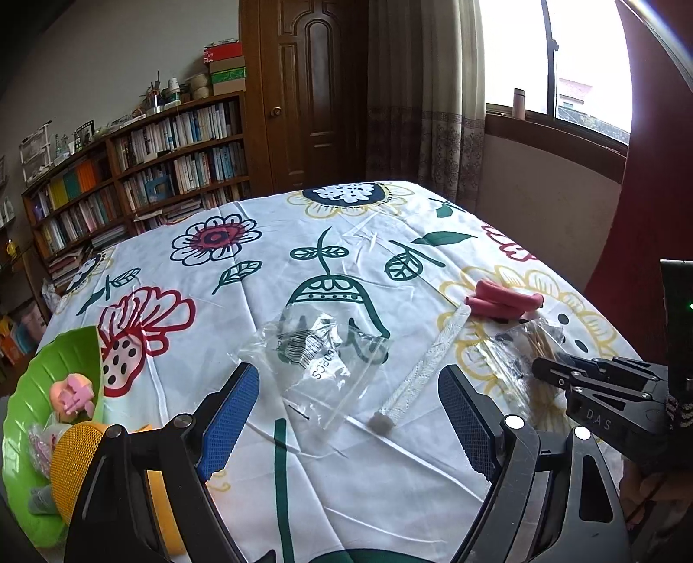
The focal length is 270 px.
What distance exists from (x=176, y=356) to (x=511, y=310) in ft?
1.059

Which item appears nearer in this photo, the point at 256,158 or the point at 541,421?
the point at 541,421

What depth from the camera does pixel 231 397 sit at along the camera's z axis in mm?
85

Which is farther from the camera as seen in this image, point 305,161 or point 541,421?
point 305,161

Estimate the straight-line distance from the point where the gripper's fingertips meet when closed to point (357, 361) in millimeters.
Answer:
76

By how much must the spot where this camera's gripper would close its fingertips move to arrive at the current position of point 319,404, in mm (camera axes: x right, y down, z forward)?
(-19, 43, 45)

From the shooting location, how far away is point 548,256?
93.1 centimetres

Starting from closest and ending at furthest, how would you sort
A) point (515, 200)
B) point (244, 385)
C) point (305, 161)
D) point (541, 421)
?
point (244, 385) → point (541, 421) → point (515, 200) → point (305, 161)

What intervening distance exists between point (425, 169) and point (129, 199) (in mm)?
1726

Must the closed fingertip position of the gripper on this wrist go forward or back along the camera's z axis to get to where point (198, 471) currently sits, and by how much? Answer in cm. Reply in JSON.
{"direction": "back", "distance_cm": 7.8}

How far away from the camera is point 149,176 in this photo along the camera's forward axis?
3.570 feet

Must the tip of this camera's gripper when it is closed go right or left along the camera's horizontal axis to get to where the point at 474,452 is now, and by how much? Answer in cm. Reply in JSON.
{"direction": "right", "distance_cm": 4.2}

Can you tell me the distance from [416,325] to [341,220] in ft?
0.745

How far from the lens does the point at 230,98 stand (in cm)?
105.9

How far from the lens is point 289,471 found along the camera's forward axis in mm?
137

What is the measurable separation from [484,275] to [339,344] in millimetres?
195

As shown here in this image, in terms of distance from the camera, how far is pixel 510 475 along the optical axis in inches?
1.82

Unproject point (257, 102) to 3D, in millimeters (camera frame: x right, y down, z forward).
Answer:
(-541, -1150, 1233)

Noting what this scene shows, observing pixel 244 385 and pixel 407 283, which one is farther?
pixel 407 283

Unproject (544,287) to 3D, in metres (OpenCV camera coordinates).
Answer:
(0.253, -0.008, 0.273)

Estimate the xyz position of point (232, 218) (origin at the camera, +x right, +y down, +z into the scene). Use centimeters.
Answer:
(-19.4, -12.7, 41.0)

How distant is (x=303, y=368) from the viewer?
0.198 meters

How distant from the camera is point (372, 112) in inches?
54.37

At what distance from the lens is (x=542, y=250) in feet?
3.146

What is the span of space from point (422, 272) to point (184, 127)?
1.517 meters

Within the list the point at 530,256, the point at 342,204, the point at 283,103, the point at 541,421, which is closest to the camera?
the point at 541,421

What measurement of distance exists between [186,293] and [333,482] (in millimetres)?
249
